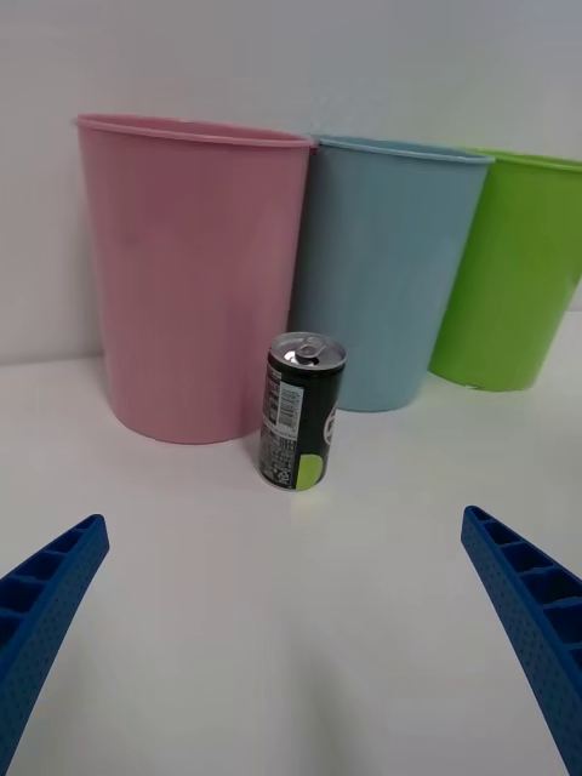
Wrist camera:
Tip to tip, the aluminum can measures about 11.3 cm.
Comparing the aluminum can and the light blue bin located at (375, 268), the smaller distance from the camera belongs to the aluminum can.
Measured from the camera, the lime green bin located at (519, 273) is 44.8 cm away.
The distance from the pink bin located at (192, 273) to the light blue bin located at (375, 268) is 15.0 cm.
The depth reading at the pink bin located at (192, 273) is 31.1 cm.
